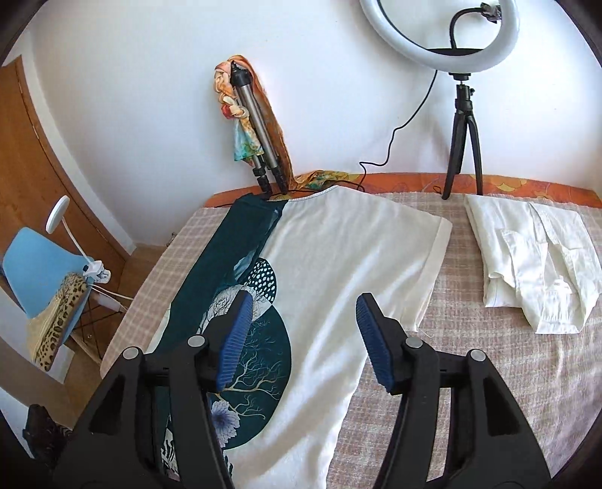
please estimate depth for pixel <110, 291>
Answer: 1.130 m
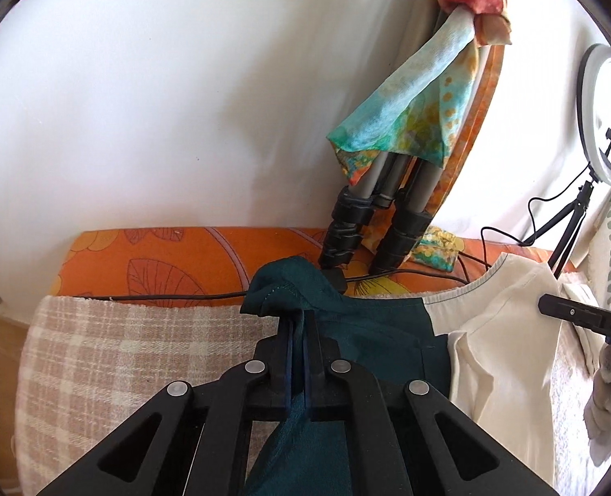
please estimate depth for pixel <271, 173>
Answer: 0.221 m
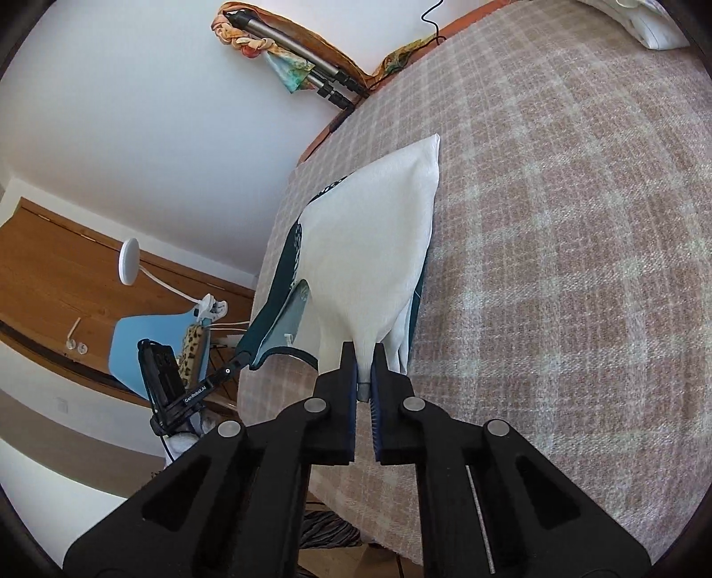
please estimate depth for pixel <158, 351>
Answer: 0.301 m
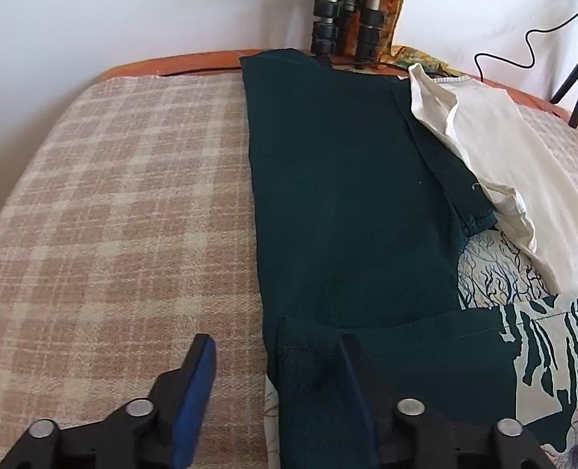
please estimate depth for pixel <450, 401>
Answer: 0.120 m
